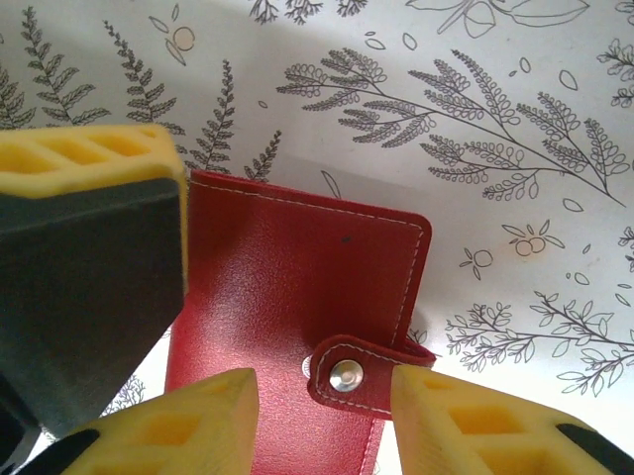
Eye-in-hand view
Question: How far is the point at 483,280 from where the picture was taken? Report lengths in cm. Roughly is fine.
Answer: ~12 cm

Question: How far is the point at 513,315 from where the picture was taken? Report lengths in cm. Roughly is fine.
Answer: ~13 cm

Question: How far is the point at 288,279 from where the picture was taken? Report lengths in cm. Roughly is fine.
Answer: ~11 cm

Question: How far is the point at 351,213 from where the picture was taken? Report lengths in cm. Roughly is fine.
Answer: ~11 cm

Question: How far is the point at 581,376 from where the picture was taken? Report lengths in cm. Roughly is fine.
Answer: ~13 cm

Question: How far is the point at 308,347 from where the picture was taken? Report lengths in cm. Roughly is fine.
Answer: ~12 cm

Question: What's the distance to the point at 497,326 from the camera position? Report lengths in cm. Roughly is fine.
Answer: ~13 cm

